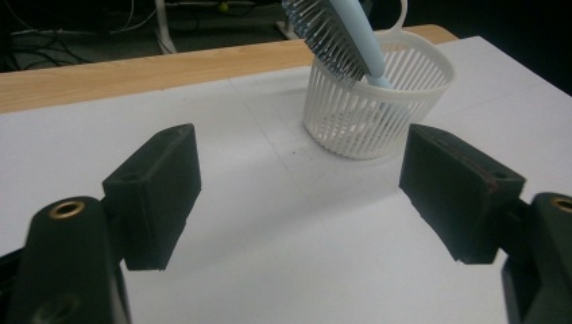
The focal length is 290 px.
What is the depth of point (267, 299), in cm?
20.9
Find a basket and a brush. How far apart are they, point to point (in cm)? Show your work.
Basket: at (360, 115), depth ~ 25.8 cm
Brush: at (331, 23), depth ~ 19.4 cm
Gap in the image plane ~ 6.2 cm
Depth gap = 25.8 - 19.4 = 6.4 cm
Total distance = sqrt(gap in the image plane**2 + depth gap**2) = sqrt(6.2**2 + 6.4**2) = 8.9 cm
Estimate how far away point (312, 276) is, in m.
0.23
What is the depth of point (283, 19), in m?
1.97
